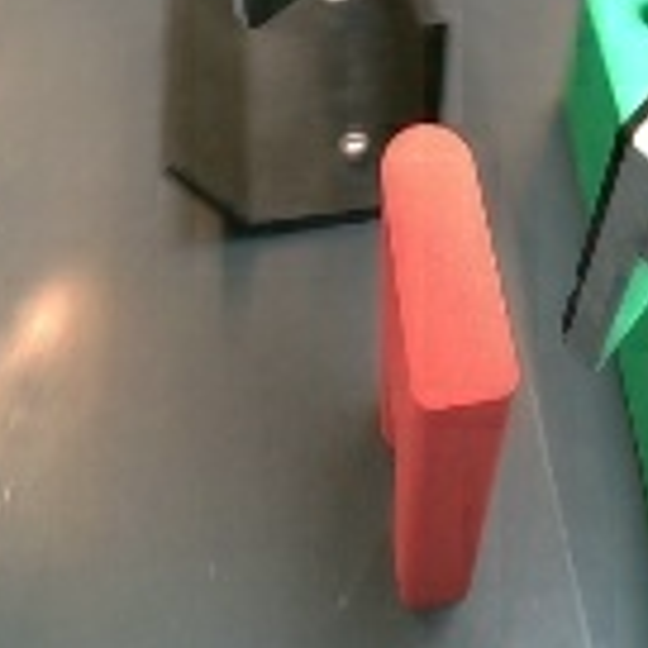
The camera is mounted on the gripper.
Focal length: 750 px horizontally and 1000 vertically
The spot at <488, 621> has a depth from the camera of 0.239 m.
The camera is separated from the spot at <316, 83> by 0.336 m.
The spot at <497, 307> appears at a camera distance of 0.169 m.
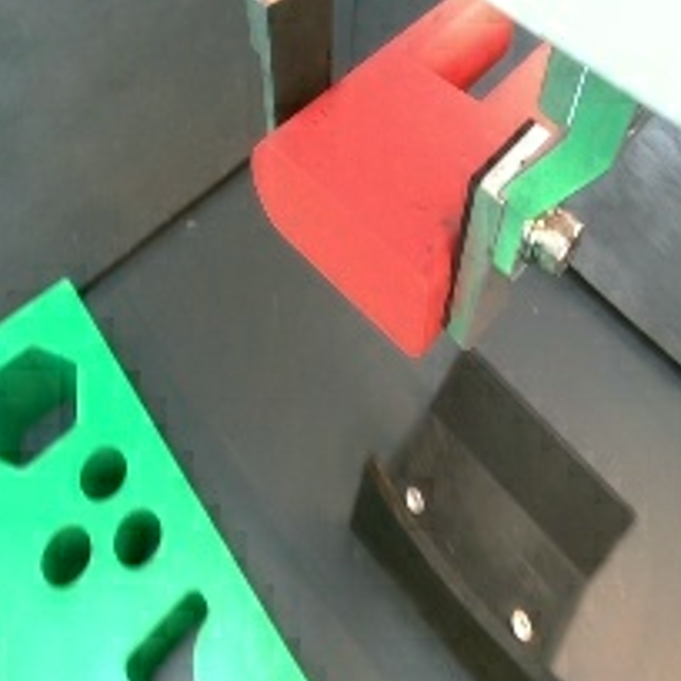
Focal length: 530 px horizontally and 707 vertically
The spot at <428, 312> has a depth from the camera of 0.129 m.
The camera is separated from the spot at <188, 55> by 0.373 m.
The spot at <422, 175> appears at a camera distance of 0.141 m.
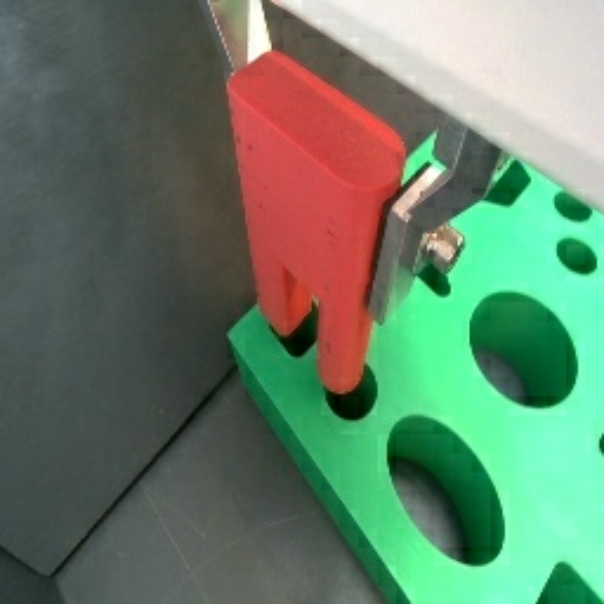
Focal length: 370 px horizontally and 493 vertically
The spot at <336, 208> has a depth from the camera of 0.116 m.
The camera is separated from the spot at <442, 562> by 0.150 m.
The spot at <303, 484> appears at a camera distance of 0.214 m.
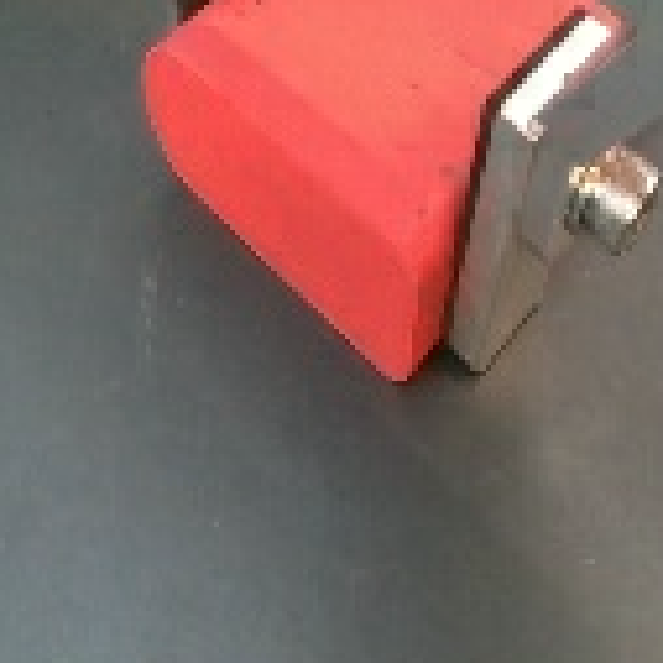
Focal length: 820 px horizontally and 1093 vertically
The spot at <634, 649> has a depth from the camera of 0.113 m.
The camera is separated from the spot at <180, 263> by 0.145 m.
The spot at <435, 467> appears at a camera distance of 0.127 m.
